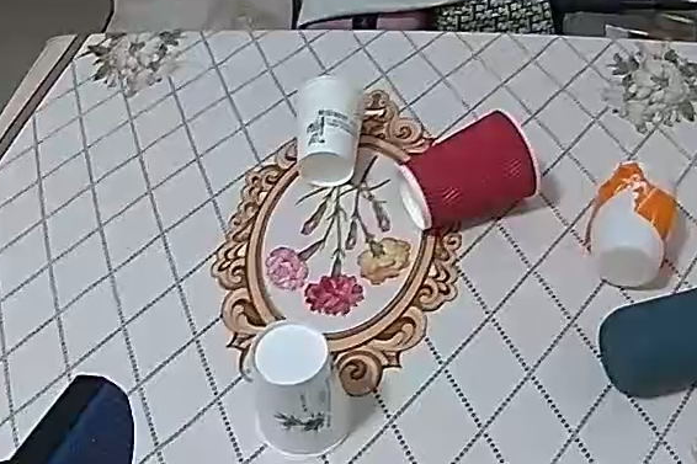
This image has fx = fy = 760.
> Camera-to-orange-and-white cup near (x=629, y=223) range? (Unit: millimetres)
613 mm.
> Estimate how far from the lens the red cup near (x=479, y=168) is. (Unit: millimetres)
660 mm.
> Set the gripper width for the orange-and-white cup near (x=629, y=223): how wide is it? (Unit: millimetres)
67 mm.
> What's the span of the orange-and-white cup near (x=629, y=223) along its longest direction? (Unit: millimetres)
97 mm.
